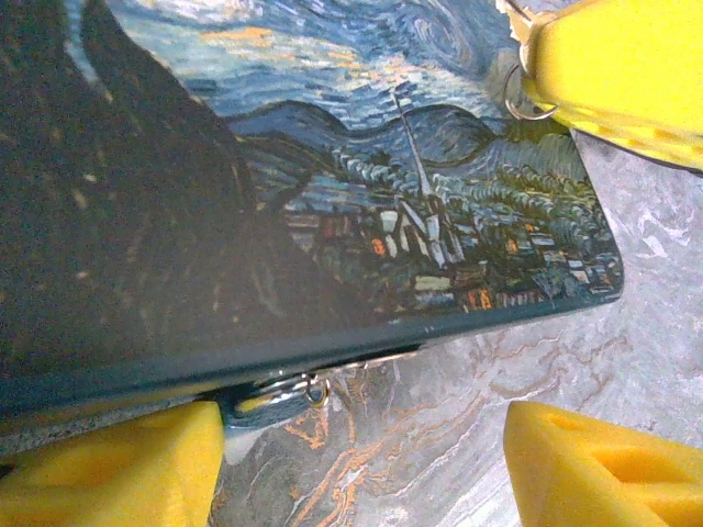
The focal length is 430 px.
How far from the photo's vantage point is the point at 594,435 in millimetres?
73

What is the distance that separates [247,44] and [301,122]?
14mm

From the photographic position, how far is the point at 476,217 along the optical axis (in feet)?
0.273

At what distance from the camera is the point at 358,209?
0.064 meters

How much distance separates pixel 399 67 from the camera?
0.084 m

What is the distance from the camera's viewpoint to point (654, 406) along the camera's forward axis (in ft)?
0.829

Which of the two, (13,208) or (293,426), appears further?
(293,426)

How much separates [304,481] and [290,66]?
0.108 metres

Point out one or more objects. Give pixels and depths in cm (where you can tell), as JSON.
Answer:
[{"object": "padlock", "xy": [288, 391]}, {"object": "box", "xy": [330, 198], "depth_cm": 6.1}]

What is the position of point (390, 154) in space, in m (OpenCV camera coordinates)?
(0.006, -0.019, 0.073)

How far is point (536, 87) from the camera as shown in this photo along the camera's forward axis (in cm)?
9.8

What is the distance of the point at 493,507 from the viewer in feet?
0.516

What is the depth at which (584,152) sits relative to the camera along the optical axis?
33.4 cm

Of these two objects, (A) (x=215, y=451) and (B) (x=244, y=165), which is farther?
(A) (x=215, y=451)

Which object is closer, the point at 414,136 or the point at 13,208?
the point at 13,208

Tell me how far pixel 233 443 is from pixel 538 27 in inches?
5.00

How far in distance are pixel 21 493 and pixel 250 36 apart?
72 mm

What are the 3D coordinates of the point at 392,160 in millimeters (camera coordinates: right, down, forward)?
(6, -17, 73)
